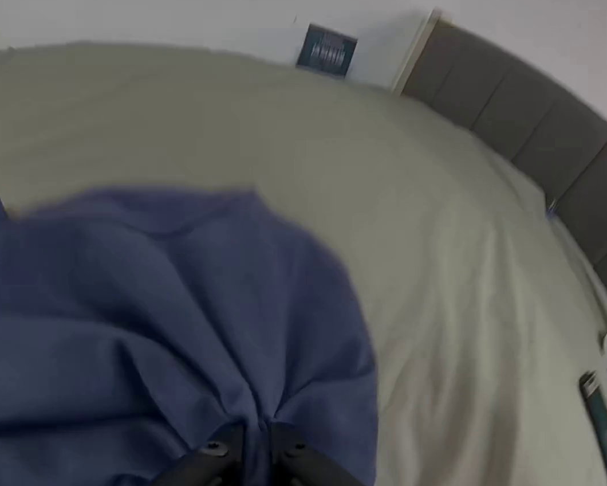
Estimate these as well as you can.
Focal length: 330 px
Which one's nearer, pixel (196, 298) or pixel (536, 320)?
Pixel (196, 298).

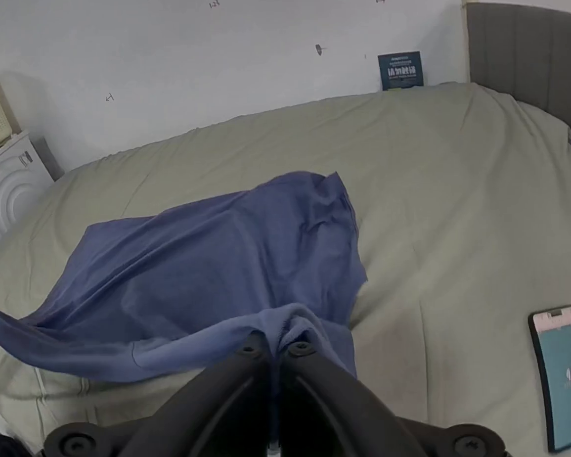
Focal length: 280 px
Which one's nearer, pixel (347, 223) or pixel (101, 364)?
Pixel (101, 364).

